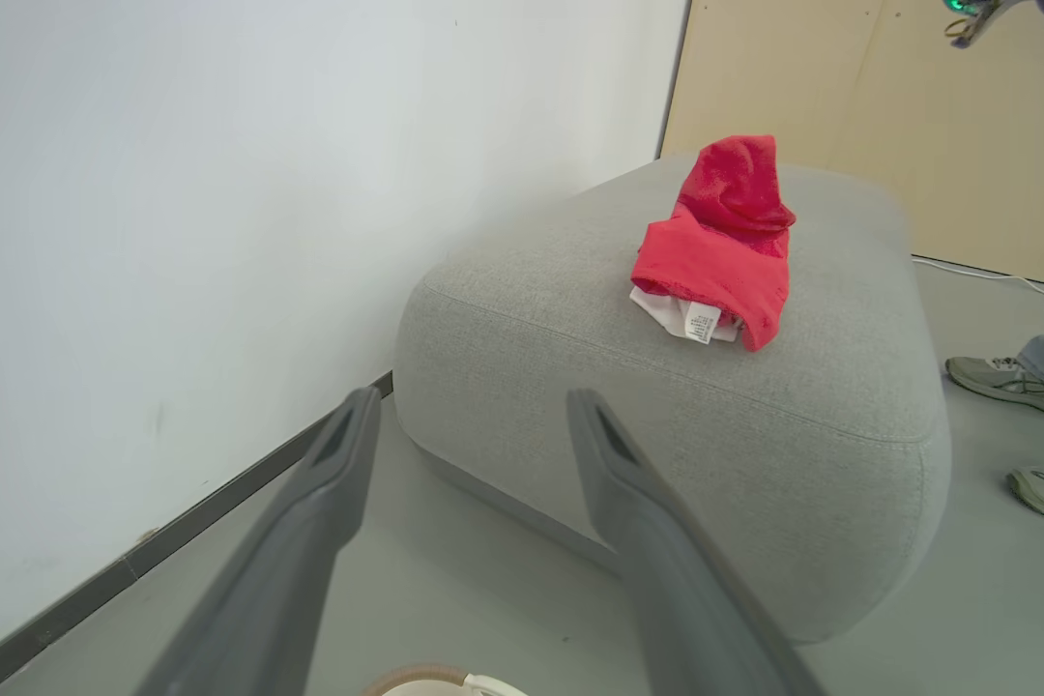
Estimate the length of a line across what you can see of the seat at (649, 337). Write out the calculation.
Physical size: about 48.7 cm
Opposite edges: (450, 256), (951, 461)
Size in pixels = sqrt((951 - 450)^2 + (461 - 256)^2) = 541 px
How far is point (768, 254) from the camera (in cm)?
42.8
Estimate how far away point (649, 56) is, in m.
1.425
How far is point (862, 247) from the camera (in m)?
0.575
